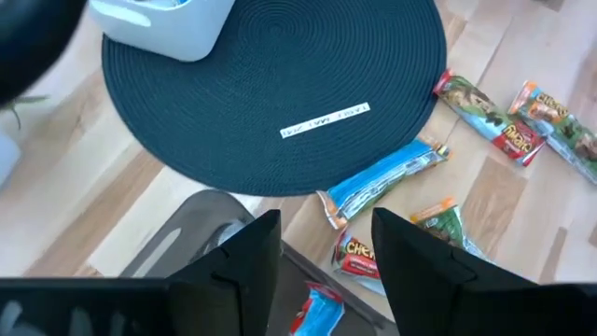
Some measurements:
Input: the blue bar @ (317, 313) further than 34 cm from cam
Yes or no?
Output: No
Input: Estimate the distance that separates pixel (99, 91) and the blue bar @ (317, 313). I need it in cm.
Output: Roughly 30.4 cm
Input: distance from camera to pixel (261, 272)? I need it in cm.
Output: Roughly 7.6 cm
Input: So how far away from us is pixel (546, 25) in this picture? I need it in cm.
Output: Roughly 36.6 cm
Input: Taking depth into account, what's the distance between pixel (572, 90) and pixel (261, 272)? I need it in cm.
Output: Roughly 43.1 cm
